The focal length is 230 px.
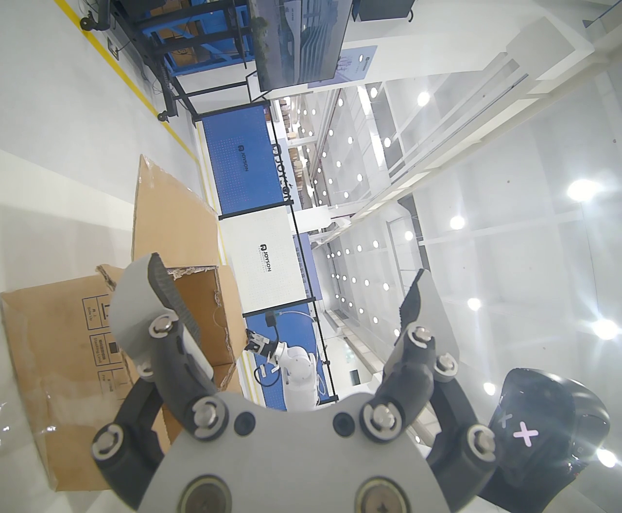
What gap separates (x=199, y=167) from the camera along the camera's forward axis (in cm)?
308.8

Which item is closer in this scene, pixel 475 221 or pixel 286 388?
pixel 286 388

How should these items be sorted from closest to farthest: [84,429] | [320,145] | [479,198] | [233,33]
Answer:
[84,429] → [233,33] → [479,198] → [320,145]

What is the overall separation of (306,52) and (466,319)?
17.111 ft

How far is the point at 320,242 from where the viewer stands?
7036 millimetres

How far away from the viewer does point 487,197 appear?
4078 mm

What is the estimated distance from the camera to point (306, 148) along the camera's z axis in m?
6.617

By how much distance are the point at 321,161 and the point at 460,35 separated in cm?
435.2

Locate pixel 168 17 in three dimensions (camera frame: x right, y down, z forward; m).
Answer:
(-1.006, -1.906, 1.647)

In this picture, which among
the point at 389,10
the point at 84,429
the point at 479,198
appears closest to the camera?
the point at 84,429

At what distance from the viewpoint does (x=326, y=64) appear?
219.0 centimetres

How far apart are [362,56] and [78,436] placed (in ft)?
12.756

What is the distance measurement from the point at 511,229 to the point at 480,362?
8.502ft

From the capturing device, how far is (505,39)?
2739 millimetres

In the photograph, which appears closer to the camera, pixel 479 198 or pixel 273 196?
pixel 273 196

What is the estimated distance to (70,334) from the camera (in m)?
0.230

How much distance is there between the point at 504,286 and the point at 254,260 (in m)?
4.470

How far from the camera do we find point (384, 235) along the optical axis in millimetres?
6314

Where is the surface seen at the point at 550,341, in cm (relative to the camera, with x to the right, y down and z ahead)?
(452.6, 144.1, 380.5)

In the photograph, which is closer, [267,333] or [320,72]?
[320,72]

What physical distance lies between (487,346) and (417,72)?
4895 millimetres

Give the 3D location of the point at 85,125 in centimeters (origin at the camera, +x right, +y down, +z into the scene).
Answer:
(-114.0, -72.8, 116.2)

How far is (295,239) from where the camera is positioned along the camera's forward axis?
339.5cm
